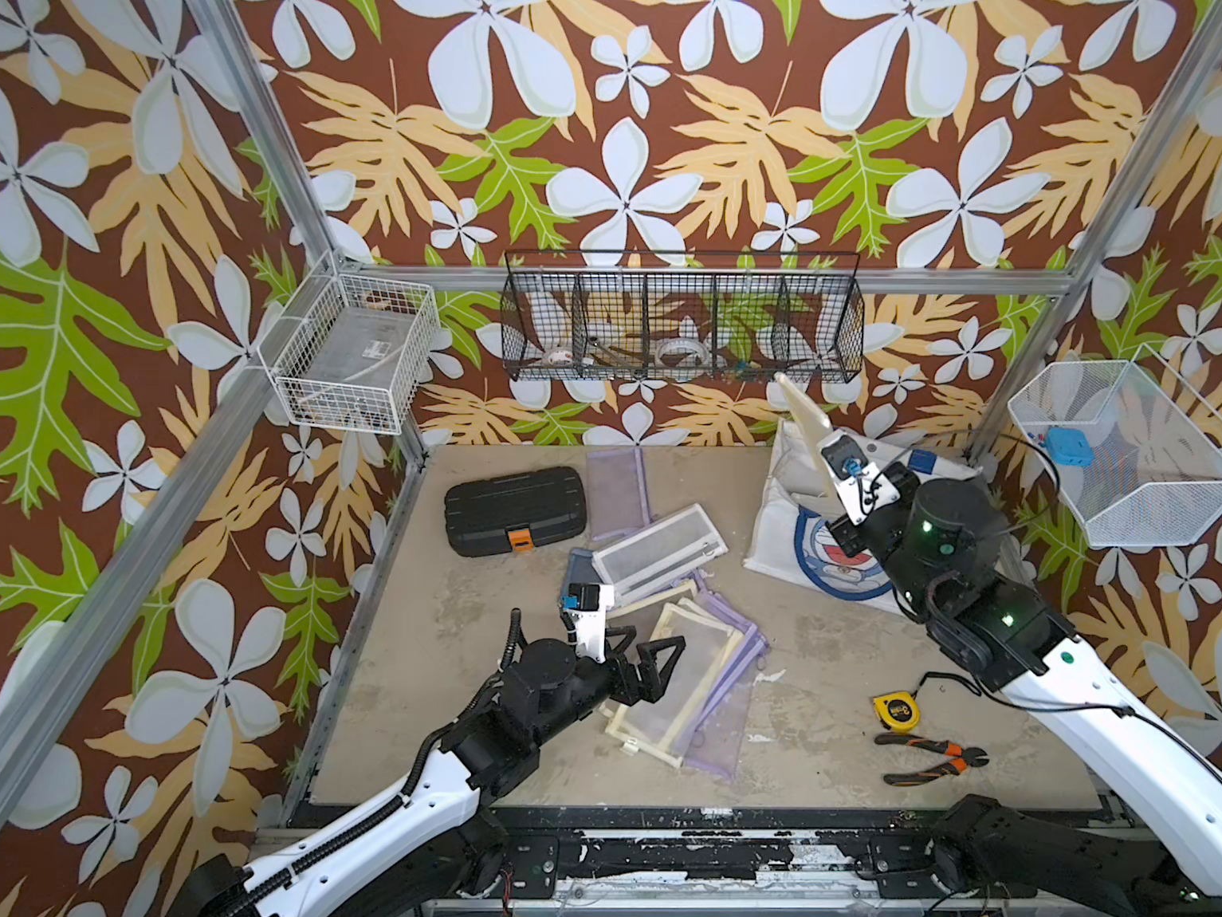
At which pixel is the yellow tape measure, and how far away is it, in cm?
(900, 711), 86.3 cm
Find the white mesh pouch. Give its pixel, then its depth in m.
(685, 540), 1.046 m
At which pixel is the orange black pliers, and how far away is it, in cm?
(964, 757), 84.3 cm
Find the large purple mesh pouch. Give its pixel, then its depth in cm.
(714, 743), 86.0 cm
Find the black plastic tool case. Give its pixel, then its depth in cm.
(509, 513), 105.0 cm
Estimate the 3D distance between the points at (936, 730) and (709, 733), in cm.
33.9
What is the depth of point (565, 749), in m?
0.857
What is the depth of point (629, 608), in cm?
98.0
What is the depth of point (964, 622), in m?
0.486
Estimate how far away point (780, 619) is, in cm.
99.5
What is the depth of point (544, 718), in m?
0.623
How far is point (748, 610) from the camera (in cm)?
100.4
